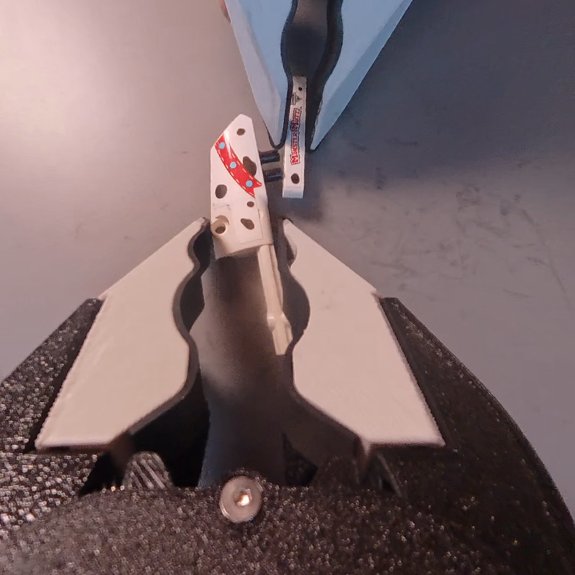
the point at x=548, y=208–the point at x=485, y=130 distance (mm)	42
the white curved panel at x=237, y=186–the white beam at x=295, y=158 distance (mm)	27
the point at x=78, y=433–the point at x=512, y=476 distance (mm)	72
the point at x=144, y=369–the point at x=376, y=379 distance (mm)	47
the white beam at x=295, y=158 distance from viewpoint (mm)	147
